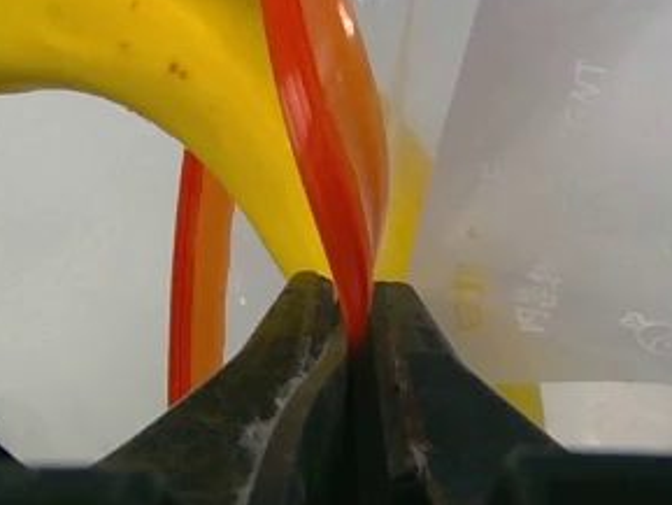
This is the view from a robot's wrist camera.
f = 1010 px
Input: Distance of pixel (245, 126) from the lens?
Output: 16.3 cm
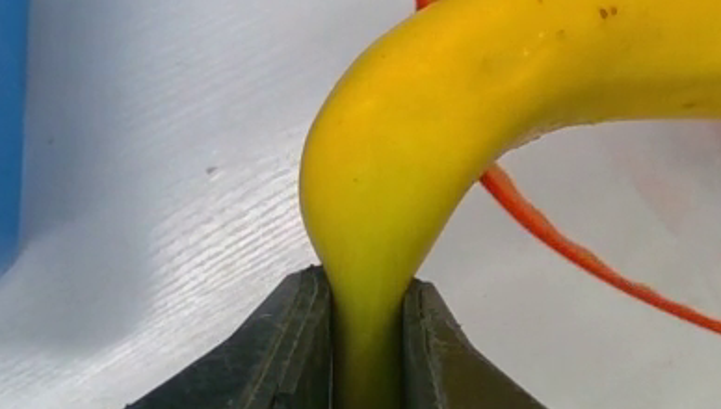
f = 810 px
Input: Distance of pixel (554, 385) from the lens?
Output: 34.4 cm
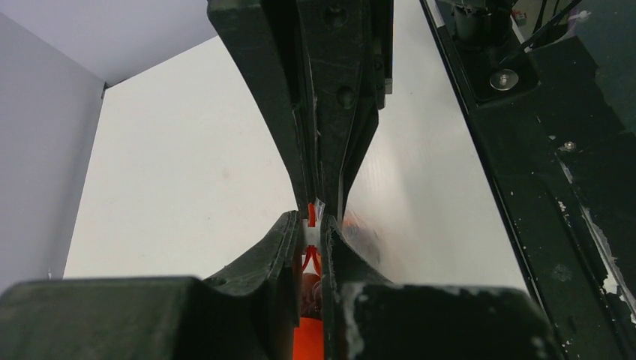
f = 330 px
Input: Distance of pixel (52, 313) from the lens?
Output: 3.1 cm
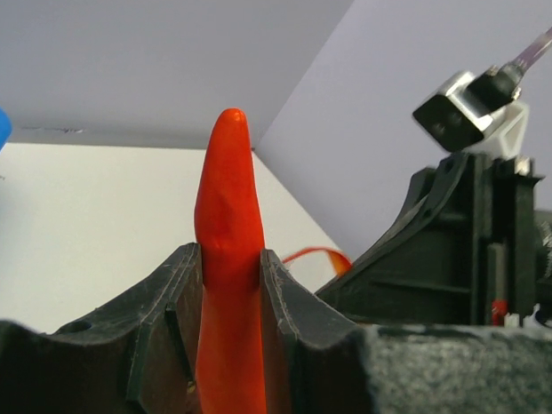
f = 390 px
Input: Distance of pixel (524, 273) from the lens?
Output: 20.0 cm
